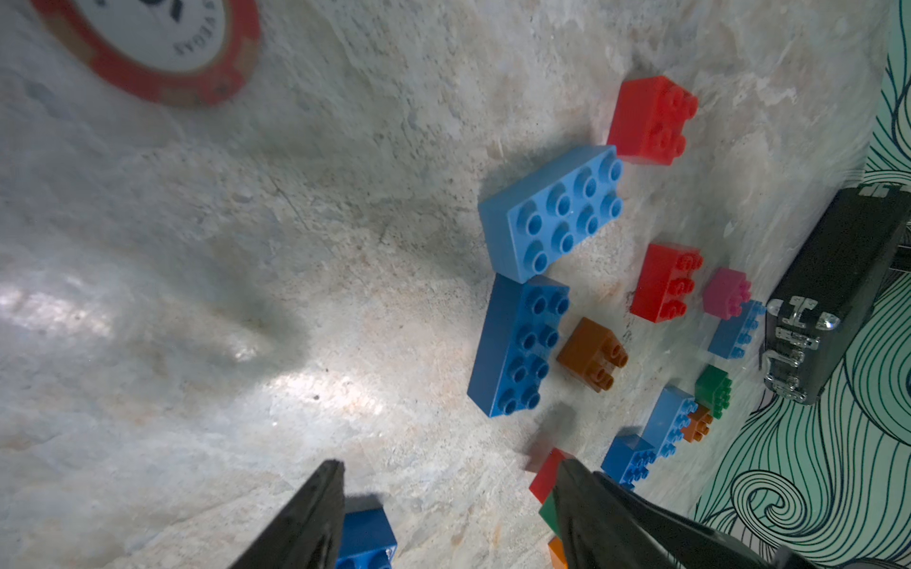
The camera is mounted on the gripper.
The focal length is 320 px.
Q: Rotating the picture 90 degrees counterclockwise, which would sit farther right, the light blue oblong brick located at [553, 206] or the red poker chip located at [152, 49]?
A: the light blue oblong brick
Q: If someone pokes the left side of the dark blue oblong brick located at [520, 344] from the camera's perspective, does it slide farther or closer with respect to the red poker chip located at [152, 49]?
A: farther
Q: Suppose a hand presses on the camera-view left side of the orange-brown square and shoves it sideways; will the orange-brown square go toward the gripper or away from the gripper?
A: away from the gripper
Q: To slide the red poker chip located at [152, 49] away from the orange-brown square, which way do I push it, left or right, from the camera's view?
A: left
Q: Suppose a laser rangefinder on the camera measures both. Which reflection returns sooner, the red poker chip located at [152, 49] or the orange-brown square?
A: the red poker chip
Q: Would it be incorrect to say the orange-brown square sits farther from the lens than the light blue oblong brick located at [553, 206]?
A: no
